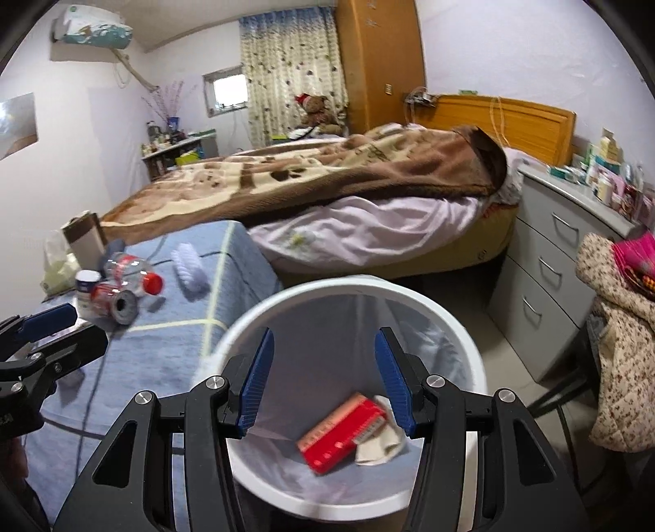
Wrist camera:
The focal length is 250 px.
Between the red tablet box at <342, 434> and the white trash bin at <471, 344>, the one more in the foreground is the white trash bin.
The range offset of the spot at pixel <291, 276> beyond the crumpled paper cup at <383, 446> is 383mm.
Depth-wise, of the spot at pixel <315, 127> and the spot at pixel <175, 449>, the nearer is the spot at pixel <175, 449>.
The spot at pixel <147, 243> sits 466mm from the camera.
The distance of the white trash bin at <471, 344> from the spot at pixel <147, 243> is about 606mm.
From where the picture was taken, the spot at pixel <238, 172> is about 1043mm away.
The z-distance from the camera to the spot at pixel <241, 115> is 2225mm.
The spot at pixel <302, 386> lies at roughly 292mm from the camera.
